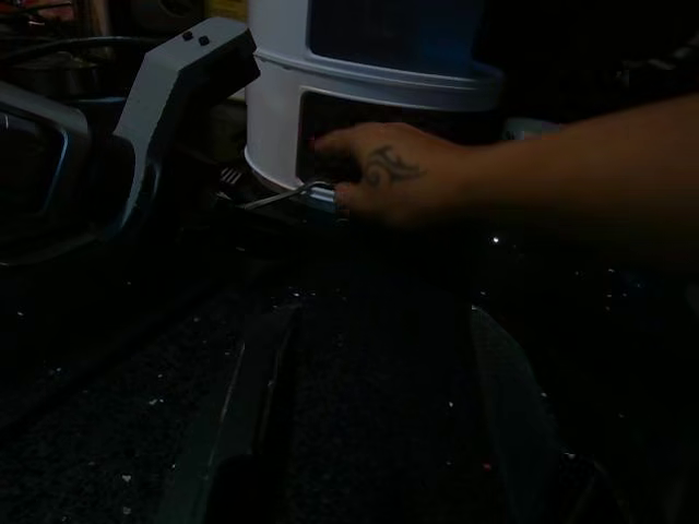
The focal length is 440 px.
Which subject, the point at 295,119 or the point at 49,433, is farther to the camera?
the point at 295,119

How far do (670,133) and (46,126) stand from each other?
0.270 meters

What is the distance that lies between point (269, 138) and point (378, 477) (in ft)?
0.921

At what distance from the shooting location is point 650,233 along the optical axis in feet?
0.655

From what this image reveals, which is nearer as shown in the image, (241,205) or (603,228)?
(603,228)

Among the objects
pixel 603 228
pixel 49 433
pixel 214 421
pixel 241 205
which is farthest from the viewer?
pixel 241 205

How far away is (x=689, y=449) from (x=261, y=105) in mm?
349

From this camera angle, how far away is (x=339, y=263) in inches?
11.49

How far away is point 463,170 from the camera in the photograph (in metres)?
0.244

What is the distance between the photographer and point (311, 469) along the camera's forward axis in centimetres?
16.5

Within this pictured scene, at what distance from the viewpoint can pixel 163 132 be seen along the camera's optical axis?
0.722 feet

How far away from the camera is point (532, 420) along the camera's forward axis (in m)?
0.077

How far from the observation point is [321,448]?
0.569 ft

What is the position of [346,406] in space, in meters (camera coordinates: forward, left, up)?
(0.193, 0.001, -0.066)

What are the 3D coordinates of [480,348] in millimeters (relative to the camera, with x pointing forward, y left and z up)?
(98, -29, -21)

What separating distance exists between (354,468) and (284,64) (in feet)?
0.904

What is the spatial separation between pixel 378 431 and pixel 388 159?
0.158 metres

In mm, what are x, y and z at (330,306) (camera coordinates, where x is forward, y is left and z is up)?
(252, 10, -29)

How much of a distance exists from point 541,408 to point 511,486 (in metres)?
0.014

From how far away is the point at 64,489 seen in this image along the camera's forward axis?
0.145m

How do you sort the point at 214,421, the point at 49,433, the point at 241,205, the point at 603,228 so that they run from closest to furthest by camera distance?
the point at 214,421 < the point at 49,433 < the point at 603,228 < the point at 241,205

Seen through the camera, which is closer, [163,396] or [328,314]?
[163,396]

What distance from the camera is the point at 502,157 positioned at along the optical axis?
233 mm
